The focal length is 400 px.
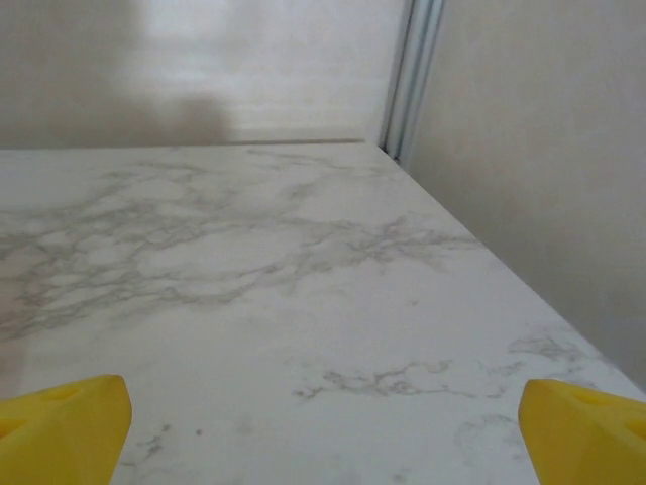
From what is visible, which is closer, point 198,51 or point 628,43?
point 628,43

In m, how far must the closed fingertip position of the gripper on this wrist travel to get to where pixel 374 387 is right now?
0.135

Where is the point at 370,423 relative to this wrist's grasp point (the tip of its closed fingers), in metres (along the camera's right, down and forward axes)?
(0.024, 0.054, 0.107)

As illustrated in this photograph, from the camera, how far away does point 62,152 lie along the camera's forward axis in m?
0.407

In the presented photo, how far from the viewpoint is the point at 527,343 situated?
260 mm

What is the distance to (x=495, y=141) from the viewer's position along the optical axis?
391 mm

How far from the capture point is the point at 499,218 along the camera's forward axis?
1.292 feet

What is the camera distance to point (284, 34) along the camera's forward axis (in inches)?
17.29

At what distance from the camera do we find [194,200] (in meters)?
0.358

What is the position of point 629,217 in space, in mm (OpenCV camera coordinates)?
(217, -20, 278)

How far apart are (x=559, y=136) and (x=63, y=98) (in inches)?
18.57

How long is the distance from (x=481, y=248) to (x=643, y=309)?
12.0 centimetres

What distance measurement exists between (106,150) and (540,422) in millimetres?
458

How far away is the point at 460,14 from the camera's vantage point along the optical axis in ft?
1.371

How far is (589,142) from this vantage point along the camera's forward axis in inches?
11.83

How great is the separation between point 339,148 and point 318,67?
98mm

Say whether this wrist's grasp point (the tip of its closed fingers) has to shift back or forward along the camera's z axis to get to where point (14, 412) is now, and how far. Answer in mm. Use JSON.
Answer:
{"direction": "back", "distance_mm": 21}

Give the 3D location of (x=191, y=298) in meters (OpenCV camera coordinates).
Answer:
(-0.085, 0.034, 0.258)

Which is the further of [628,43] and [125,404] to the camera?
[628,43]

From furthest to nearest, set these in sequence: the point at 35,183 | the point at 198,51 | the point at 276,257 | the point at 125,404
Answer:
1. the point at 198,51
2. the point at 35,183
3. the point at 276,257
4. the point at 125,404

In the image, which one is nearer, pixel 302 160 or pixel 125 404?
pixel 125 404

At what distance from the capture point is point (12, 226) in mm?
297

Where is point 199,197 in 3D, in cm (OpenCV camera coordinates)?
(-11.3, -4.4, 36.4)

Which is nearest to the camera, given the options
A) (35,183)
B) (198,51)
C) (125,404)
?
(125,404)

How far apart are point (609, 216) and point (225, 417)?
297 millimetres

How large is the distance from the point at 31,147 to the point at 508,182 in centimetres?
49.2

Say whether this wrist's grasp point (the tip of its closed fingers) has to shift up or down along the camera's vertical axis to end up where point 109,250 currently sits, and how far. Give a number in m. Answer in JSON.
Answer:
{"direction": "up", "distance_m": 0.033}
